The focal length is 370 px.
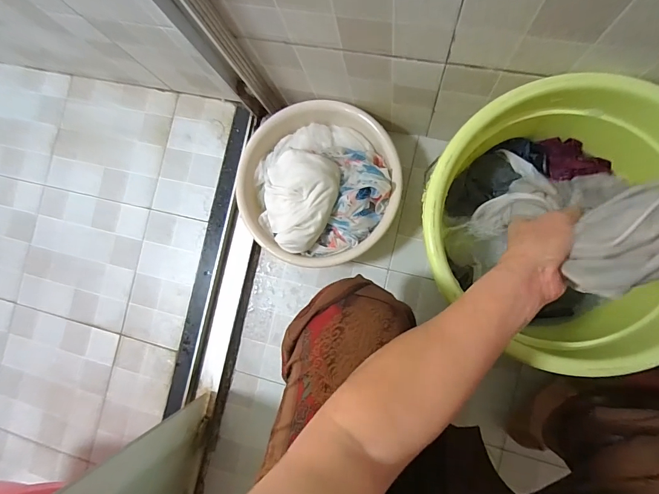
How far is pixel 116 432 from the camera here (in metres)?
0.838

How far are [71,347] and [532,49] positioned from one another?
1063mm

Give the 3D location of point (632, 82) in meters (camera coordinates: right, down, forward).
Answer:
(0.358, -0.195, 0.434)

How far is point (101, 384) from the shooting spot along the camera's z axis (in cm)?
85.0

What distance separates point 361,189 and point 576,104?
34.0 centimetres

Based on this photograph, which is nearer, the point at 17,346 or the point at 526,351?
the point at 526,351

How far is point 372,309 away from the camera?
0.336 m

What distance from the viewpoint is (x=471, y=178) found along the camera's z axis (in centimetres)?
60.1

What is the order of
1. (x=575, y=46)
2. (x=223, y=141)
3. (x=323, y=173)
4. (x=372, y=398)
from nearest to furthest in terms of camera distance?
(x=372, y=398)
(x=575, y=46)
(x=323, y=173)
(x=223, y=141)

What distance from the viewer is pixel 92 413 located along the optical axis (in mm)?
845

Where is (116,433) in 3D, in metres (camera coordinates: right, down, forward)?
(-0.487, 0.427, 0.838)

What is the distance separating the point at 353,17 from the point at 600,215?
36.1 centimetres

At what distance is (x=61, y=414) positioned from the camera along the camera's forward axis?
32.86 inches

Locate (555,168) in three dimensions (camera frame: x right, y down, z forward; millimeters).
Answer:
(352, -123, 572)

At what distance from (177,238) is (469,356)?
2.445ft

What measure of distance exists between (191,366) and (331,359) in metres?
0.574

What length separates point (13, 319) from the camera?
3.033ft

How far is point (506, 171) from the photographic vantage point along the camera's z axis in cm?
58.6

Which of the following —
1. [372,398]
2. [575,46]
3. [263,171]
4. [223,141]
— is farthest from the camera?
[223,141]

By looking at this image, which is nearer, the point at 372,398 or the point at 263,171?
the point at 372,398

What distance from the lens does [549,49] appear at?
434 mm

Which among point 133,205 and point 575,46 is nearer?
point 575,46

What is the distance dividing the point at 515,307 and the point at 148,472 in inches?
25.90
